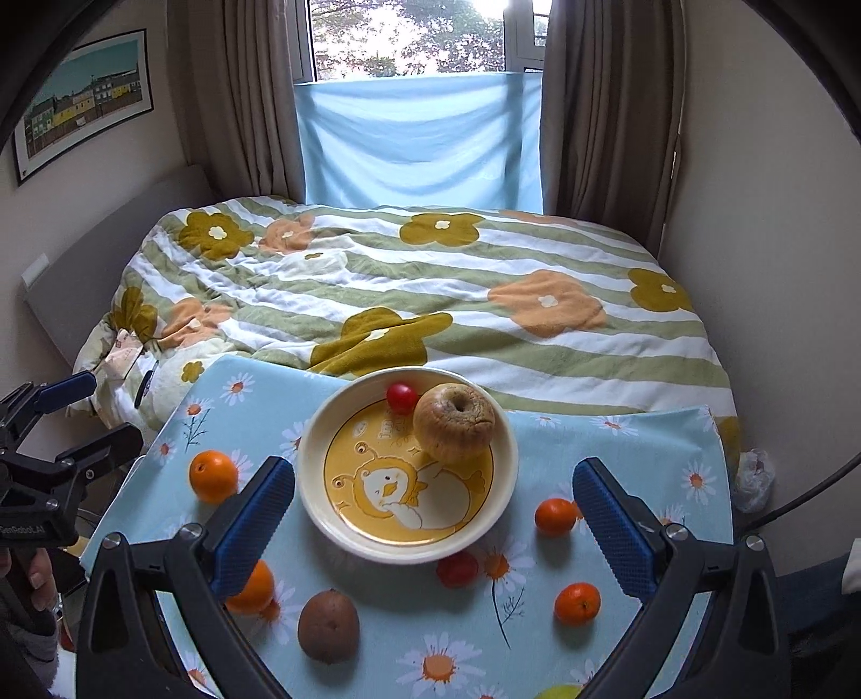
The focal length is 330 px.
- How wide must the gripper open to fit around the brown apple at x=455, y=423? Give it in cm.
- ~7.2 centimeters
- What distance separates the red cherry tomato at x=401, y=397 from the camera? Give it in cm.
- ~33.1 centimeters
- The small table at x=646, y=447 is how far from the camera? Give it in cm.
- ~30.0 centimeters
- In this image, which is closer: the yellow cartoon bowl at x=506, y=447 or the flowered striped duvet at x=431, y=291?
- The yellow cartoon bowl
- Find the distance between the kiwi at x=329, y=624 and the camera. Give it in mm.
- ~180 millimeters
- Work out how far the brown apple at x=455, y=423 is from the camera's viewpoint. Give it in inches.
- ~10.2 inches
